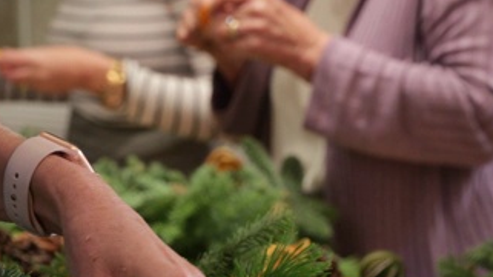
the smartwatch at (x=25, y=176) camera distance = 1338 mm
